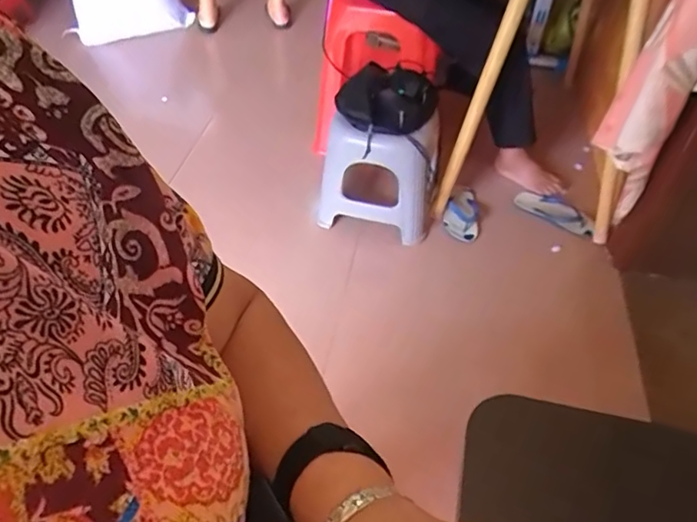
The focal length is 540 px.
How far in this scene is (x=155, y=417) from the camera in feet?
0.721

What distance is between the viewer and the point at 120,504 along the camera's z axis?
19.4cm

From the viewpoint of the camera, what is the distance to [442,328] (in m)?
1.751

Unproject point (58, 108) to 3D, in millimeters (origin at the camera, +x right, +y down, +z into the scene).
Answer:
(-120, -63, 224)

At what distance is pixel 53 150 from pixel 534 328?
4.777 ft

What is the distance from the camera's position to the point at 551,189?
1658 millimetres

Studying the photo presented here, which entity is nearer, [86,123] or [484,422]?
[86,123]

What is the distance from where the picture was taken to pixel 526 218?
1.615 metres

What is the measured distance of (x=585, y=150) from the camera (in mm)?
1751

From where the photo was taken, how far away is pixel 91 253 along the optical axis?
22.1 centimetres

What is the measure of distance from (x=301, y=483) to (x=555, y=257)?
1.423 metres

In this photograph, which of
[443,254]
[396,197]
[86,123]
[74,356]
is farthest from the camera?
[443,254]

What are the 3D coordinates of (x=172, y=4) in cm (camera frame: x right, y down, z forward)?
(-71.5, -104.2, 219.3)

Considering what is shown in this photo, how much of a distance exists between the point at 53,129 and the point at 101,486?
0.141 metres

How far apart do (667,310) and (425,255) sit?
690mm

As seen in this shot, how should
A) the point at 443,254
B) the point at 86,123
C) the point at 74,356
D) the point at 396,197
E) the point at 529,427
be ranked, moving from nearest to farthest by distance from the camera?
the point at 74,356 < the point at 86,123 < the point at 529,427 < the point at 396,197 < the point at 443,254

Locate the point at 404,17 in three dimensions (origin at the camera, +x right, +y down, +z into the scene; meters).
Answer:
(0.142, -0.618, 1.365)

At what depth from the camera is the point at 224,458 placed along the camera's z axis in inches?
9.29

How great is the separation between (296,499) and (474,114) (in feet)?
4.431

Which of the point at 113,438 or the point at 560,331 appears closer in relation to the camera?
the point at 113,438

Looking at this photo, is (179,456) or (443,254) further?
(443,254)

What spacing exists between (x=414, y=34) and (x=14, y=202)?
1.323 meters

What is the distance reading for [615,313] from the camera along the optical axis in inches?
56.16
